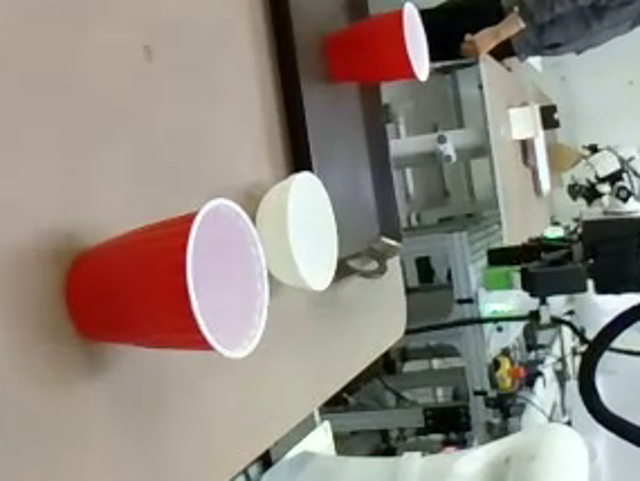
the surface at (178, 239) → the surface at (37, 165) length:
125 mm
depth of the surface at (432, 257):
2513 mm
the surface at (178, 239) distance from lens:
468 mm
